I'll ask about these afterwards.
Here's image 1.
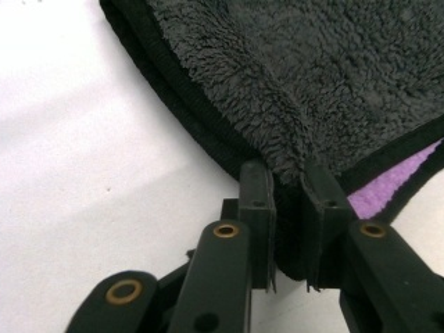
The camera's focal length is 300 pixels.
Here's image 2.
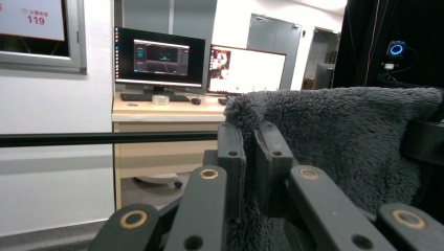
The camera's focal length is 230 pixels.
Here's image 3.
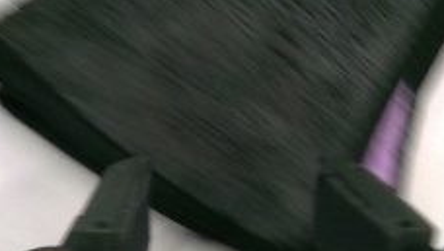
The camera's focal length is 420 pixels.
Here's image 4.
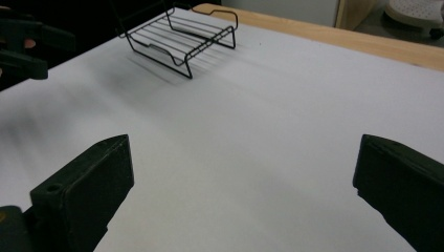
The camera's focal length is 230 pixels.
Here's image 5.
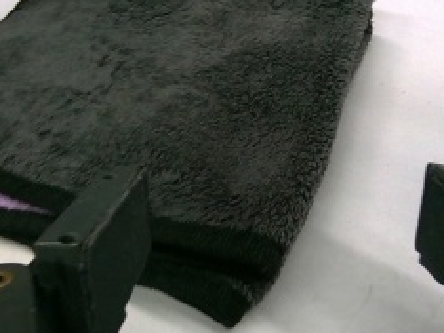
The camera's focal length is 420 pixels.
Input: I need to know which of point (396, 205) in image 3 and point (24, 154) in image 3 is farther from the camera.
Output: point (24, 154) in image 3
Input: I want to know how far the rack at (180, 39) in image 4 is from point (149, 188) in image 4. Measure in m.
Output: 0.346 m
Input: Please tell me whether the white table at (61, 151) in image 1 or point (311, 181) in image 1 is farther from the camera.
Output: the white table at (61, 151) in image 1
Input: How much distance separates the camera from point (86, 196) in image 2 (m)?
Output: 1.230 m
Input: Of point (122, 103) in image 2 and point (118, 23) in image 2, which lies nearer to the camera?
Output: point (122, 103) in image 2
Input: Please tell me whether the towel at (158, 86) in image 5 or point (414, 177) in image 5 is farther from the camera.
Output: the towel at (158, 86) in image 5
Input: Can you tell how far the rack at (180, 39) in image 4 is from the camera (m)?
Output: 0.481 m
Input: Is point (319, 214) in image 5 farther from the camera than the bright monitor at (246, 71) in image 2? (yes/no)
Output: no
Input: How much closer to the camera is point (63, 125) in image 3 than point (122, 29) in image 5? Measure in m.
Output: 0.061 m
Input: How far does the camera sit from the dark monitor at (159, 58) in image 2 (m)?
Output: 1.558 m
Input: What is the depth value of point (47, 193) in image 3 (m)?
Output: 0.140 m
